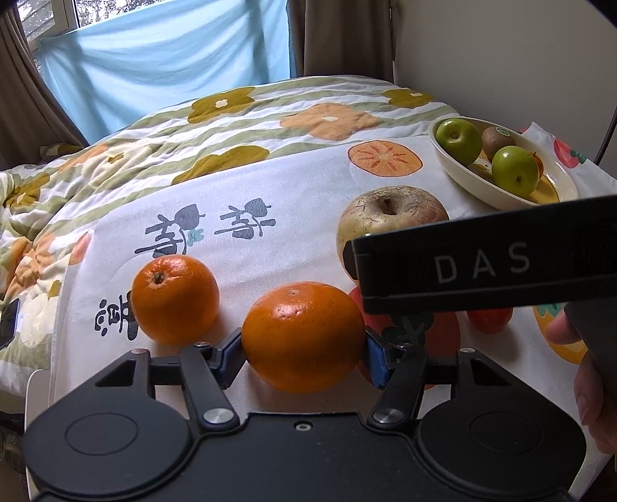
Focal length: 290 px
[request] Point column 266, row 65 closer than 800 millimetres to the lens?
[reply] no
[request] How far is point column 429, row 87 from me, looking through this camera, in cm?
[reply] 104.9 centimetres
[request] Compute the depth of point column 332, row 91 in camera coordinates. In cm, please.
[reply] 93.5 centimetres
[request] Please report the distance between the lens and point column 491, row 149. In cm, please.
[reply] 26.7 centimetres
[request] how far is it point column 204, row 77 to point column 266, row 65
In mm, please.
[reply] 333 millimetres
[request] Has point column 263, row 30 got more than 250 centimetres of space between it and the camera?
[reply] no
